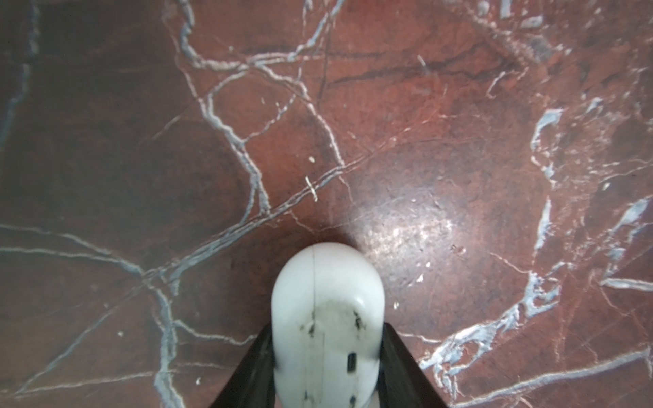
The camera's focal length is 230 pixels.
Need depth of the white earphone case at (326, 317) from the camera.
7.1 centimeters.
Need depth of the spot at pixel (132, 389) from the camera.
9.6 centimeters.
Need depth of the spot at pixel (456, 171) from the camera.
9.0 centimeters.
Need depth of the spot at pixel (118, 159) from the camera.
7.7 centimeters.
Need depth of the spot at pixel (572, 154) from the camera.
9.4 centimeters.
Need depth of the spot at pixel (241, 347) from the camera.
9.7 centimeters.
